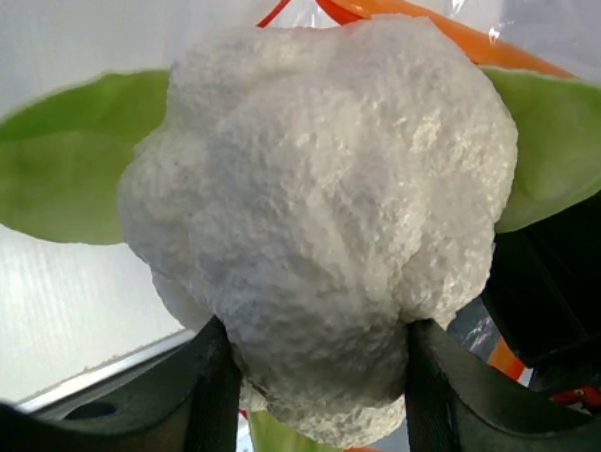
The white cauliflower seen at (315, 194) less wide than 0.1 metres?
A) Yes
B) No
A
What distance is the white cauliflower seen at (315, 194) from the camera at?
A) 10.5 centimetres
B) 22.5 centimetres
A
